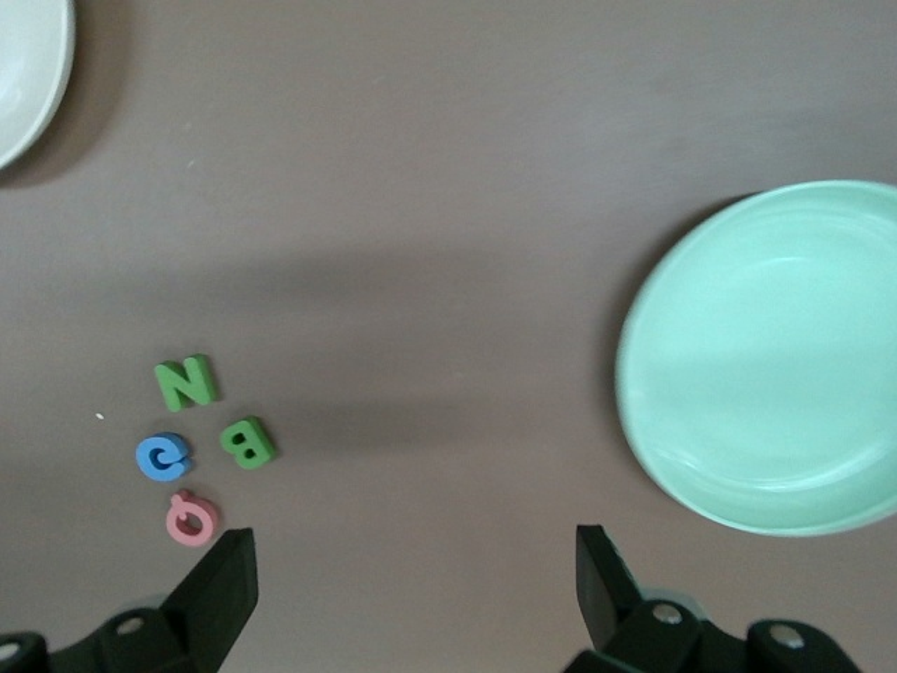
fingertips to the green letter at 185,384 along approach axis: 6.8 inches
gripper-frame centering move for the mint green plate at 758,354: right: 7.5 inches; up: 1.3 inches
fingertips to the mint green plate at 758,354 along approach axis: 5.9 inches
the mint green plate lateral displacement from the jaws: right: 7.5 inches
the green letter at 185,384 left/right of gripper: left
